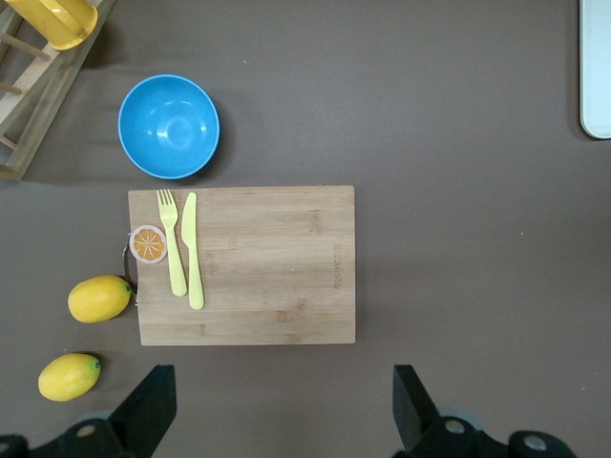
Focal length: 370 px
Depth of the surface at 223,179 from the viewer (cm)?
~55 cm
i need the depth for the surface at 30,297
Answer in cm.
~57 cm
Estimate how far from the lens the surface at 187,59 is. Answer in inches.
~21 in
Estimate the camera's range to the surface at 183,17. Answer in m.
~0.52 m
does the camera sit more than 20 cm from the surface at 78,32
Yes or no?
Yes
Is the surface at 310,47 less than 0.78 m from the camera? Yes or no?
Yes
